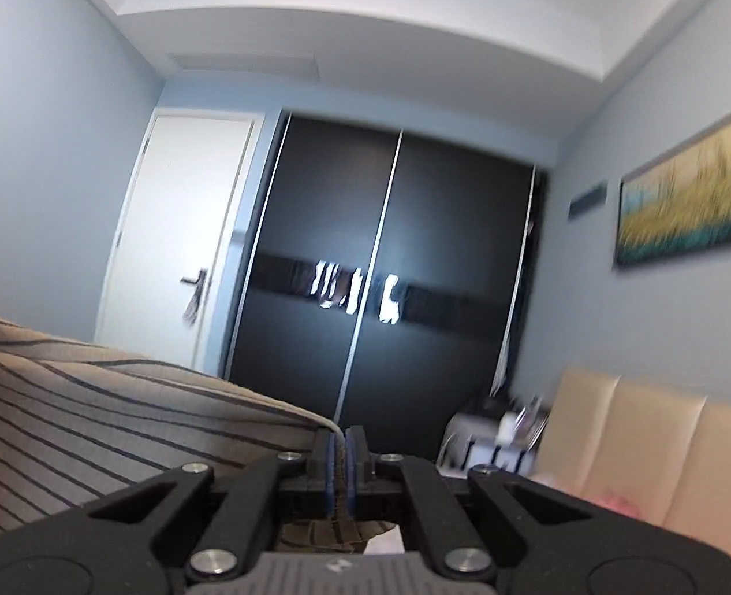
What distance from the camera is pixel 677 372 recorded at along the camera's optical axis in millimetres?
1051

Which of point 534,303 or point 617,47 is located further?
point 534,303

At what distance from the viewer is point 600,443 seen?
1.220 meters

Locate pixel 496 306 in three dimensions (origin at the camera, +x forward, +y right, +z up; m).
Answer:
(2.549, 0.798, -0.044)

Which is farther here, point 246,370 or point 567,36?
point 246,370

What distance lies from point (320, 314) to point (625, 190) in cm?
179.2

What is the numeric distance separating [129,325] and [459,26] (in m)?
2.586

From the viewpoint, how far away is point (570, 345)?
6.095 feet

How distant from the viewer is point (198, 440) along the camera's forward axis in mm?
132

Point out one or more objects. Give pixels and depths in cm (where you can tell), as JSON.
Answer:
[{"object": "padded beige headboard", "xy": [696, 464], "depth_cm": 75.2}, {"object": "striped garment", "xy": [61, 401]}]

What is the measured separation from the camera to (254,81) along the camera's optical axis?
2559 mm

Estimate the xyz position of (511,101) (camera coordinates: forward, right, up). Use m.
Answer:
(2.193, 0.834, 1.125)

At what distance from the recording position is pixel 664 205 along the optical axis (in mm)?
1252

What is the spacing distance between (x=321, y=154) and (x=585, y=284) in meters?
1.728

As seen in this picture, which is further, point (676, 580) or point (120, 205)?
point (120, 205)

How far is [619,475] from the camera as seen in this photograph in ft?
3.446

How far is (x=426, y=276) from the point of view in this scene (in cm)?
256.7

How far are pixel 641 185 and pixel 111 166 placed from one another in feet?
9.385
